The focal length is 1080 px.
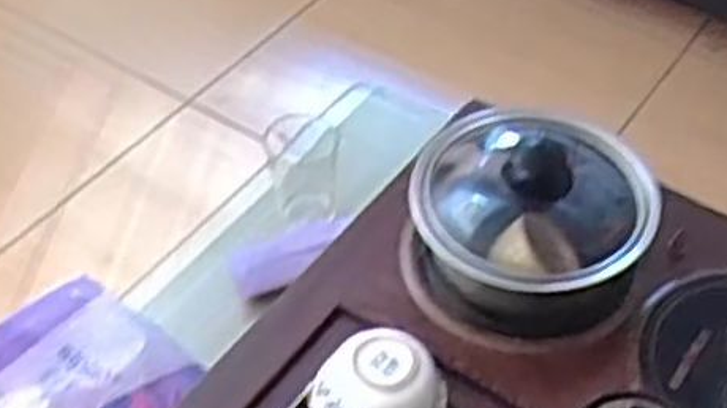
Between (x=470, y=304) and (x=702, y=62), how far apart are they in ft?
3.651

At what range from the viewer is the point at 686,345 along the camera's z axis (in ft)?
2.705

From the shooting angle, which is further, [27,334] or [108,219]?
[108,219]

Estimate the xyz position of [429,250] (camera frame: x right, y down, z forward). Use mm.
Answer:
(50, 36, 819)

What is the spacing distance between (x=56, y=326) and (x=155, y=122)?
895 millimetres

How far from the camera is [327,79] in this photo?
1611 mm

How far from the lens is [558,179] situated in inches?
32.17

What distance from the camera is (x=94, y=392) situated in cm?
80.2

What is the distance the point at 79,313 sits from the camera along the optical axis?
852mm

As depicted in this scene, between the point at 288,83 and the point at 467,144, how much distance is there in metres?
0.766

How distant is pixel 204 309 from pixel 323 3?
1002mm

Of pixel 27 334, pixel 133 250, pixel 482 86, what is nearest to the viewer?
pixel 27 334

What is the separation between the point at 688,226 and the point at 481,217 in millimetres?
184

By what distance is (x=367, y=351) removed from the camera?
2.555 feet

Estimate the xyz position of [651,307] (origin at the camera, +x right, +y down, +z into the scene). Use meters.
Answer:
(0.234, 0.084, 0.861)

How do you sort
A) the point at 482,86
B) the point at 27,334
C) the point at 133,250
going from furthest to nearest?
the point at 482,86
the point at 133,250
the point at 27,334

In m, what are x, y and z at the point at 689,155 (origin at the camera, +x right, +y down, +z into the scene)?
(0.549, -0.081, 1.779)

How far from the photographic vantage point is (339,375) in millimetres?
776

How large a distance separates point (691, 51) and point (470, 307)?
111.9cm

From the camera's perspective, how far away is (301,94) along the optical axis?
5.258 feet

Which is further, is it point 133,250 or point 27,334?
point 133,250

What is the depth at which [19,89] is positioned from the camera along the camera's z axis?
5.407ft

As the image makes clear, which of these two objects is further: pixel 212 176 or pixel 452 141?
pixel 212 176
